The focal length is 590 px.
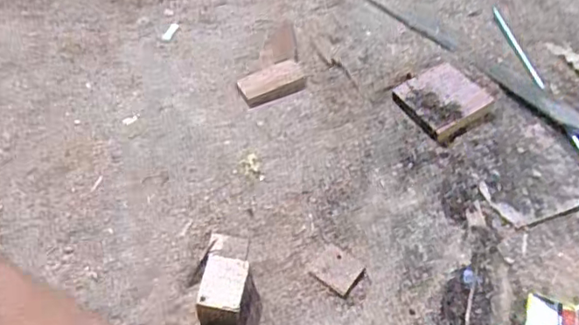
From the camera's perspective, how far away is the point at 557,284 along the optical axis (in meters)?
0.52

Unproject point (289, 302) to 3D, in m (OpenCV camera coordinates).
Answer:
(0.000, 0.125, 0.523)

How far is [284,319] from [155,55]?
0.43m

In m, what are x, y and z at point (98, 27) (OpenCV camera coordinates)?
(-0.284, -0.201, 0.876)

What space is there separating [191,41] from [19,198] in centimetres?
30.7

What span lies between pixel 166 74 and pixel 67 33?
212 millimetres

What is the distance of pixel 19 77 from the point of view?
77.0 centimetres

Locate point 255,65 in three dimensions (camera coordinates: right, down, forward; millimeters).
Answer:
(-42, -122, 735)

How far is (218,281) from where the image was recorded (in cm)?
48.6

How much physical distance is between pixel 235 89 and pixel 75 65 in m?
0.26

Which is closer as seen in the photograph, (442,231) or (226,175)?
(442,231)

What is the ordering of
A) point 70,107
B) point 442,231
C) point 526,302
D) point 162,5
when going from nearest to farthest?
point 526,302, point 442,231, point 70,107, point 162,5

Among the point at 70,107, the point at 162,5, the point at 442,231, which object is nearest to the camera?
the point at 442,231

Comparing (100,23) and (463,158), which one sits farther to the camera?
(100,23)

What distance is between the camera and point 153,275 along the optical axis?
0.54 m

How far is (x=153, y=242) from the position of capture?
569mm

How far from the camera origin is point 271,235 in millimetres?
565

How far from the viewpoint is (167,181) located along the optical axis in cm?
62.7

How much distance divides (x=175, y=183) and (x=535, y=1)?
1.790 feet

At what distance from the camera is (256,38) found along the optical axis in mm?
797

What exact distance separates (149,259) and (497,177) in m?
0.35

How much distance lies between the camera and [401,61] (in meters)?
0.72
